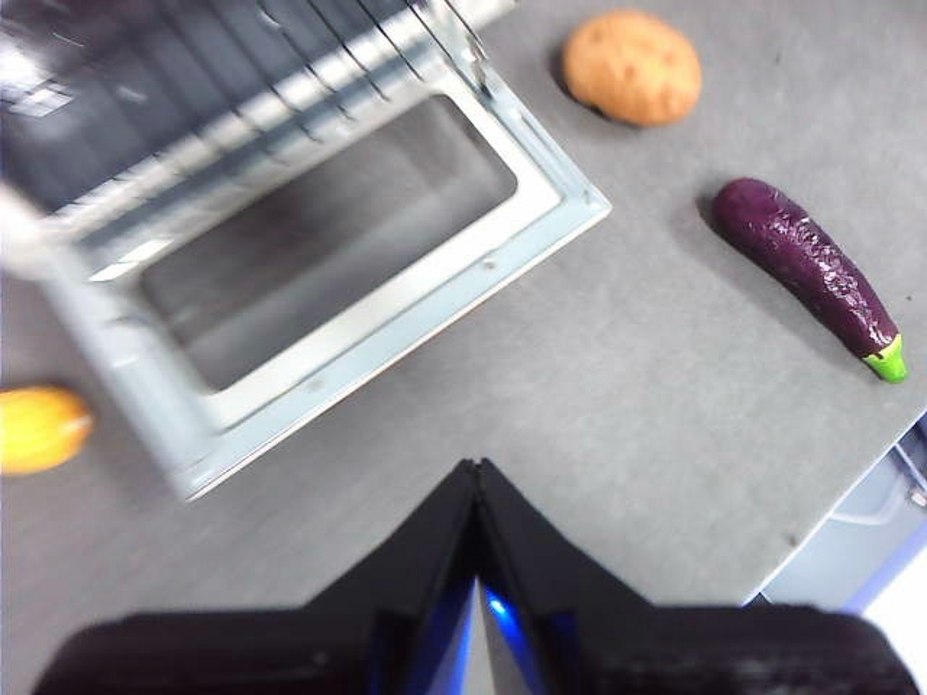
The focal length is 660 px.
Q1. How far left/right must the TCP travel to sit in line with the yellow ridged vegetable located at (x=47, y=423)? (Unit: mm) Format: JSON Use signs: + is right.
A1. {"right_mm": -233}

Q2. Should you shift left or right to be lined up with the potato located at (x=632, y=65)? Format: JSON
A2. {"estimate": "right"}

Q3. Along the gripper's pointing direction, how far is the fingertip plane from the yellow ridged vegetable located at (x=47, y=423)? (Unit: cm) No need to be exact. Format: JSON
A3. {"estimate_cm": 22}

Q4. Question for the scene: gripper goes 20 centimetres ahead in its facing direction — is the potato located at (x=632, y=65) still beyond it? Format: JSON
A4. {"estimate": true}

